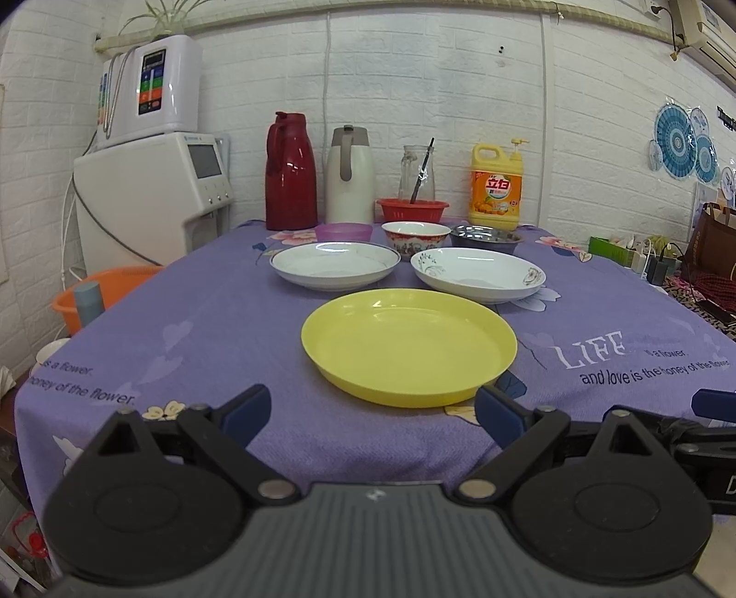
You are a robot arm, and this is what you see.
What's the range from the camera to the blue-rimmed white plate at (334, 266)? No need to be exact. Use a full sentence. The camera is separated from the blue-rimmed white plate at (334, 266) by 19 in.
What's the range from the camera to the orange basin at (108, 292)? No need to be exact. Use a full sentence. The camera is separated from the orange basin at (108, 292) by 28 in.
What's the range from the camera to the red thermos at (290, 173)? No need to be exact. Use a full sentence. The camera is separated from the red thermos at (290, 173) by 30 in.
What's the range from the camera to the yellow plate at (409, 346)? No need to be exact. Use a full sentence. The camera is separated from the yellow plate at (409, 346) by 11 in.
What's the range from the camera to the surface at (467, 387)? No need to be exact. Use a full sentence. The camera is separated from the surface at (467, 387) by 8 in.
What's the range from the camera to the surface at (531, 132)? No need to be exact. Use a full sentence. The camera is separated from the surface at (531, 132) by 34 in.
